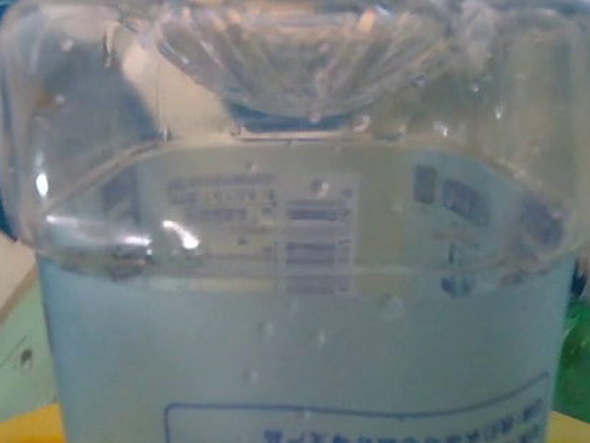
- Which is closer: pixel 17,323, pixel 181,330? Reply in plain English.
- The nearer one is pixel 181,330.
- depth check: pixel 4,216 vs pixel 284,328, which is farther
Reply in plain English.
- Pixel 4,216 lies farther out.
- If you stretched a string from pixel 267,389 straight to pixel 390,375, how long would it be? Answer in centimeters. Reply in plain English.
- I get 0.7 cm.
